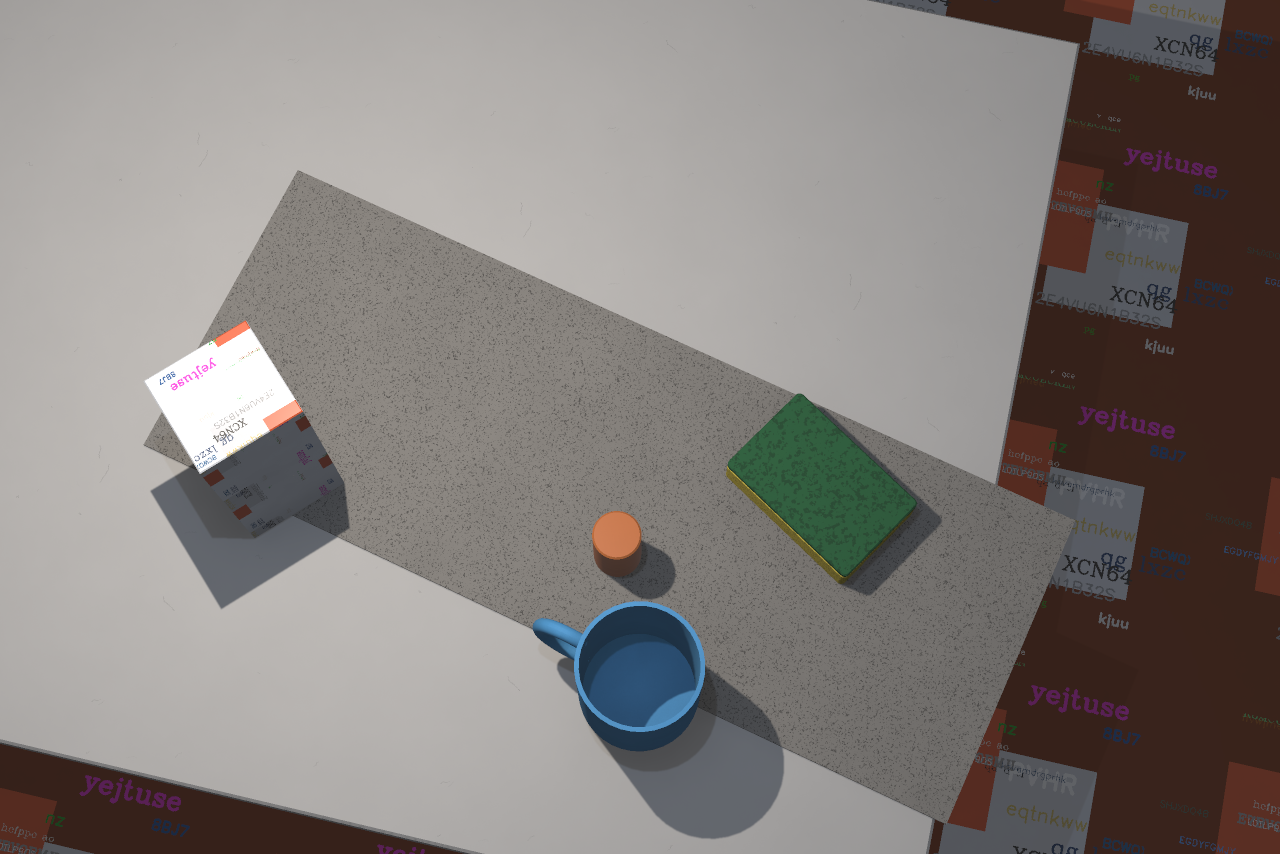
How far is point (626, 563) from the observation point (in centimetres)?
133.4

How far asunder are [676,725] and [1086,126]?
4.165 ft

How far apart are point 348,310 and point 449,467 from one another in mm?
139

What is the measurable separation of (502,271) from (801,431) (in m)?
0.250

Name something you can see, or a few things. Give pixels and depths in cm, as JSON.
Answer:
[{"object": "cylinder", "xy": [617, 543], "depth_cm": 131.7}, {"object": "mug", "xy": [633, 672], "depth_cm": 135.1}]

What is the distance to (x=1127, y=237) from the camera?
7.424ft

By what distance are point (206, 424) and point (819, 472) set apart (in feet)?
1.373

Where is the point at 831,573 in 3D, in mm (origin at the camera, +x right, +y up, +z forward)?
(132, -101, 1364)

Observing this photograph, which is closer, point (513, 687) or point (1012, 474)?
point (513, 687)

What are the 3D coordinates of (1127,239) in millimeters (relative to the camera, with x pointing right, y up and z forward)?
(558, 215, 2262)

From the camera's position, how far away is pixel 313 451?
1292mm

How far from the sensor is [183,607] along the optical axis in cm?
136.8

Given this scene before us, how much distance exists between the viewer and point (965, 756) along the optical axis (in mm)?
1341

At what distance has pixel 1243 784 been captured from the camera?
209.6cm

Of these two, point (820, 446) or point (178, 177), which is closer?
point (820, 446)

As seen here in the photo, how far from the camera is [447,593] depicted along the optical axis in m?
1.372

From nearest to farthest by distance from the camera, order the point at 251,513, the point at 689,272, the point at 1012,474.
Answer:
the point at 251,513 < the point at 689,272 < the point at 1012,474

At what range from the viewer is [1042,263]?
225.4 cm
